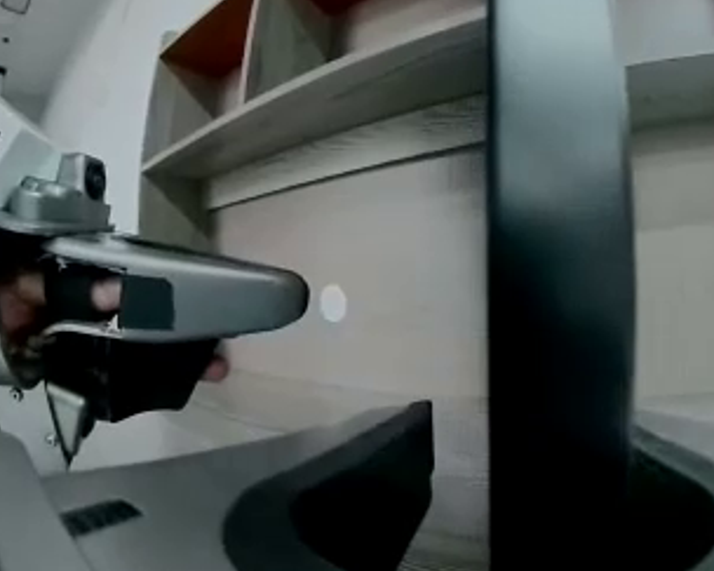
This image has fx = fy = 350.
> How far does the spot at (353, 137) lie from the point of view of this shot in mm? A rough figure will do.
I'd estimate 443 mm.
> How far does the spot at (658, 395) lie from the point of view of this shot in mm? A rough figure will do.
I'd estimate 254 mm.
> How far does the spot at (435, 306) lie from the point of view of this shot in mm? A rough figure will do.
I'd estimate 401 mm.
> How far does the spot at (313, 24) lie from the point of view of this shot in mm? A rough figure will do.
I'd estimate 458 mm.
